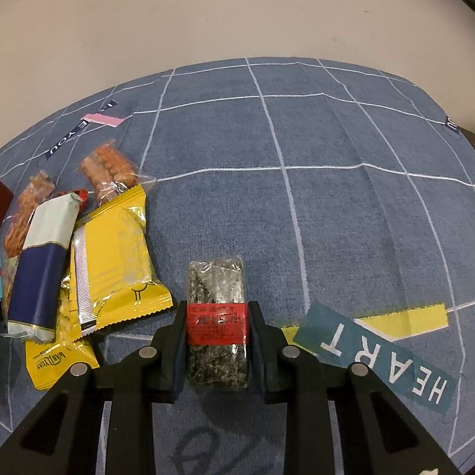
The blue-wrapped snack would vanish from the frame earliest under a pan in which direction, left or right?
right
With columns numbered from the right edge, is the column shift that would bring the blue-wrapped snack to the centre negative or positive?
negative
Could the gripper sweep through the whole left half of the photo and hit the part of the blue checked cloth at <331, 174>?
no
